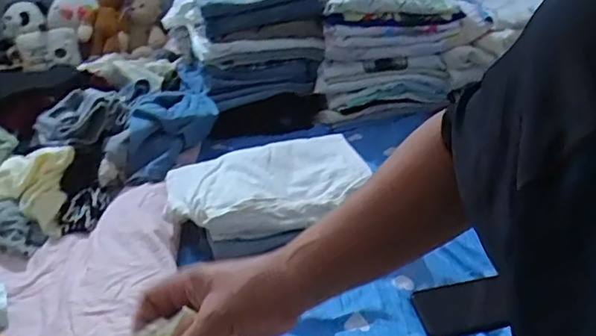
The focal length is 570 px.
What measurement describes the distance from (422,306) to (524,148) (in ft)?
1.728

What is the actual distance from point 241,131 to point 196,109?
0.417 feet

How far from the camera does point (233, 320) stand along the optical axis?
38.2 centimetres

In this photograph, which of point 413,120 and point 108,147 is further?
point 413,120

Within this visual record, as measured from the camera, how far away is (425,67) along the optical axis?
119.7 cm

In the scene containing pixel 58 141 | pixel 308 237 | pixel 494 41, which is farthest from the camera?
pixel 494 41

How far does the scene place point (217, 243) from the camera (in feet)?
2.639

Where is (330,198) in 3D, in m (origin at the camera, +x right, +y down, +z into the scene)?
(0.047, 0.045, 0.833)

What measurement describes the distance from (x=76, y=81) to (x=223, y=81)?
299mm

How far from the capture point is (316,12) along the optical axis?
1.184 m

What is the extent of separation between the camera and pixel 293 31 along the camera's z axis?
1.180m

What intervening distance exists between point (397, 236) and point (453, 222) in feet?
0.157

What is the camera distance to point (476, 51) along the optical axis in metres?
1.171

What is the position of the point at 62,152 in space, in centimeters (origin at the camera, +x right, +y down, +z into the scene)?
(-41.5, -2.7, 100.5)

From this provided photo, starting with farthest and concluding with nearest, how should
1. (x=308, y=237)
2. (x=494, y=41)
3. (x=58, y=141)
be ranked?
(x=494, y=41) > (x=58, y=141) > (x=308, y=237)

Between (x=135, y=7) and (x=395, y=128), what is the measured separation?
3.120ft

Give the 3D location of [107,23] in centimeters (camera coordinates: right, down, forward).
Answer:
(-56.5, -42.8, 169.3)

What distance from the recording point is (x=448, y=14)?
3.802 ft

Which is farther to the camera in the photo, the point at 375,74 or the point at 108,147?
the point at 375,74

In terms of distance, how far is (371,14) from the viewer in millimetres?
1138

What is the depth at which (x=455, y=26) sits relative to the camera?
3.822ft

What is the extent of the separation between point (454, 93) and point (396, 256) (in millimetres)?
875
